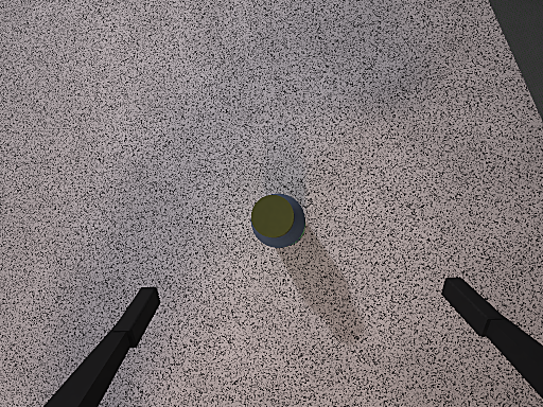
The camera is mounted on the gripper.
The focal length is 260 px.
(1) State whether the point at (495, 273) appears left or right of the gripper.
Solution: right
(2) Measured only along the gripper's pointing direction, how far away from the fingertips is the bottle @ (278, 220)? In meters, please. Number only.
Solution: 0.082
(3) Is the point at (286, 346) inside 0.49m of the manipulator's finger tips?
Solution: Yes.
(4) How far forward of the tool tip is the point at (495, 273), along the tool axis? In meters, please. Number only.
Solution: 0.138
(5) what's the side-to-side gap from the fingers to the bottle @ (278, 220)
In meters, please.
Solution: 0.006 left
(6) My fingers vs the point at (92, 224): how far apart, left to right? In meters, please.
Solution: 0.239 left
